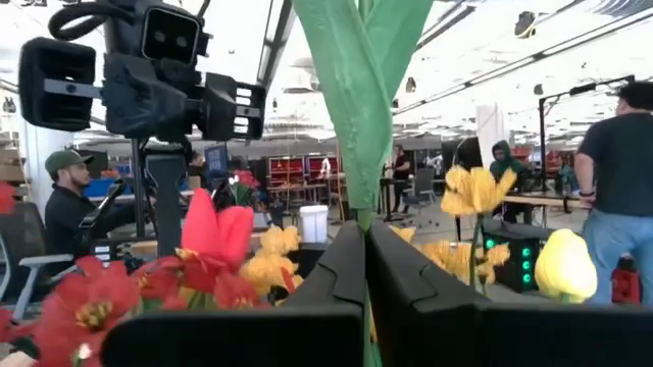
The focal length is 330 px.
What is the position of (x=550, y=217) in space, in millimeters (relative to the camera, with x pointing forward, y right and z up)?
(3649, 2530, -402)

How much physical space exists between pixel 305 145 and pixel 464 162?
2534mm

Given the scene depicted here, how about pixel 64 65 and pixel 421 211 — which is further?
pixel 421 211

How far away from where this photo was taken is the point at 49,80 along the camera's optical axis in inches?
8.64

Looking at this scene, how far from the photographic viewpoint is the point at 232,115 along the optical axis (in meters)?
0.294

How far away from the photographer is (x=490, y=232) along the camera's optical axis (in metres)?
3.634

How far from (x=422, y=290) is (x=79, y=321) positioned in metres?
0.134

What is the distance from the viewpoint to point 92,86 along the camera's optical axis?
0.784 ft

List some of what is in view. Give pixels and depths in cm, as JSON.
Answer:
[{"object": "long leaves", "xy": [356, 83], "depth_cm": 9.8}]

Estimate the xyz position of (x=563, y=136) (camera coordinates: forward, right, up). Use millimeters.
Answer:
(4119, 3027, 577)

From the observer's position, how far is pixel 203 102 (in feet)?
0.957

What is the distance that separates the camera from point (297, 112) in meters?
5.537

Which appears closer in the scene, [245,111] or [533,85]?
[245,111]

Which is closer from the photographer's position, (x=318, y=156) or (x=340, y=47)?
(x=340, y=47)

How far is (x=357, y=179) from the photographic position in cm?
10.3

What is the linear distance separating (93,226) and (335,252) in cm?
228.4

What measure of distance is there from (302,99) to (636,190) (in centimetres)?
452.3

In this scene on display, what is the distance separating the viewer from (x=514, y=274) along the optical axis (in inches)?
128.05
